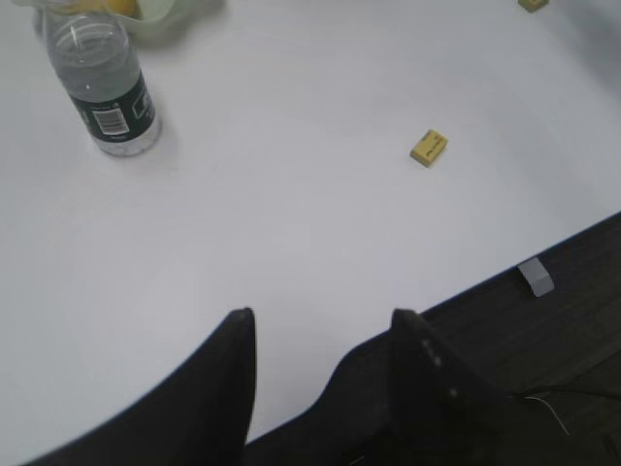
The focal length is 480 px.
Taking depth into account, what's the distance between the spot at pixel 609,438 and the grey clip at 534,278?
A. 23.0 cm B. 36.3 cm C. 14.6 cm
B
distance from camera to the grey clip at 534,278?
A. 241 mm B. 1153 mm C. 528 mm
B
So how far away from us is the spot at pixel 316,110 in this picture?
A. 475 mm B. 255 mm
A
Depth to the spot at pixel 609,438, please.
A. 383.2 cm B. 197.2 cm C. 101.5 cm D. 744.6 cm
C
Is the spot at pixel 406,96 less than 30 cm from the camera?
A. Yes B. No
B
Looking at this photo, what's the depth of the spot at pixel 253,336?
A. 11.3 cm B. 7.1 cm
A
